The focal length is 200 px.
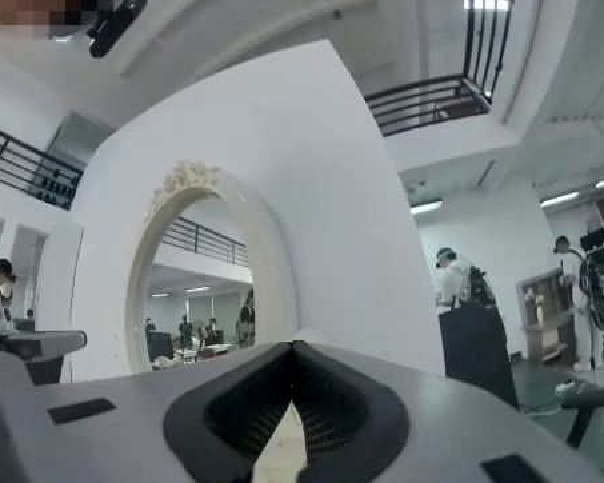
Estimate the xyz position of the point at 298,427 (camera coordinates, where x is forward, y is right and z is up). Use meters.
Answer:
(0.218, -0.003, -0.256)

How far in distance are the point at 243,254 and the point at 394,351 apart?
295mm

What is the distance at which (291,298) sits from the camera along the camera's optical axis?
29.6 centimetres

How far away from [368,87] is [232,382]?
5.52 meters

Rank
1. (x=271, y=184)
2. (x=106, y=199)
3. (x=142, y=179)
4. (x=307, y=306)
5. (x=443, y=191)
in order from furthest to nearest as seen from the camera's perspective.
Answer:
(x=443, y=191) > (x=106, y=199) > (x=142, y=179) > (x=271, y=184) > (x=307, y=306)

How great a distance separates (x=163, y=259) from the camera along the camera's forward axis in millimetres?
494

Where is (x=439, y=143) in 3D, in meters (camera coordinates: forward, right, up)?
(1.664, 1.351, 0.958)

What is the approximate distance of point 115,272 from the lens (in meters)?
0.56

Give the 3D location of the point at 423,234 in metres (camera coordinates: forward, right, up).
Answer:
(2.694, 1.758, 0.109)

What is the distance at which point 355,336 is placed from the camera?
0.27m

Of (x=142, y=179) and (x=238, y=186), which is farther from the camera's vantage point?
(x=142, y=179)

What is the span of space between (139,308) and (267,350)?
0.60 m

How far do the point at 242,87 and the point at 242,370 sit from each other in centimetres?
79.5

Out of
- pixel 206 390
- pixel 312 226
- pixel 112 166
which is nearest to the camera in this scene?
pixel 206 390

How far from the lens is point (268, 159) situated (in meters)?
0.42

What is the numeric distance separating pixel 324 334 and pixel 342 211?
19.4 centimetres

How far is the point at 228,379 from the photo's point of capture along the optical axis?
0.07m

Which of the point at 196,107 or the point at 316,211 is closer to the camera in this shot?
the point at 316,211

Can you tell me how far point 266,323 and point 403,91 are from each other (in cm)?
309.6

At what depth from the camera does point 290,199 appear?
1.201ft

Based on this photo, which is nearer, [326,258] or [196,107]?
[326,258]

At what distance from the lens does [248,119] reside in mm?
492

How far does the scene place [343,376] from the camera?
0.231 feet
